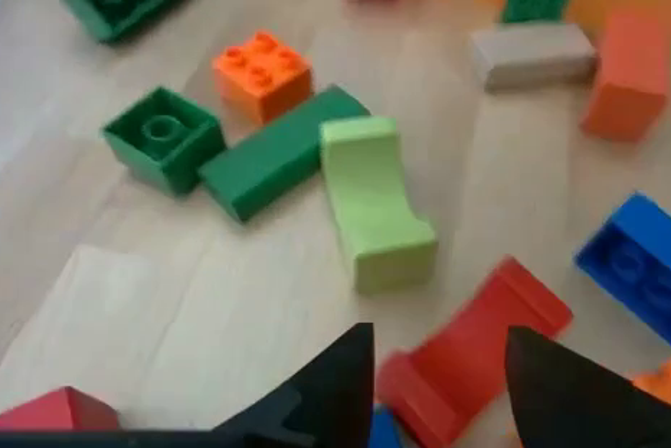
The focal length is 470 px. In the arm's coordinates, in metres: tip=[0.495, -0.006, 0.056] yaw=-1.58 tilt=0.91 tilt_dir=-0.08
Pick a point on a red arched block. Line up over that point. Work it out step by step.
Red arched block: pixel (475, 343)
Spot straight below the gripper: (410, 387)
Error right in the image ≈ 0.024 m
Error up in the image ≈ 0.018 m
Image right, in the arm's axes = (cos(yaw), sin(yaw)) = (cos(-1.58), sin(-1.58)) = (-0.009, -1.000)
Image up, in the arm's axes = (-sin(yaw), cos(yaw)) = (1.000, -0.009)
Move = error right × image right + error up × image up = 0.024 × (-0.009, -1.000) + 0.018 × (1.000, -0.009) = (0.018, -0.024) m
New position = tip + move = (0.495, -0.006) + (0.018, -0.024) = (0.513, -0.030) m
Distance to move = √(0.018² + (-0.024)²) = 0.030 m
Lined up before moving (within 0.02 m)? 0.030 ≥ 0.02, so no
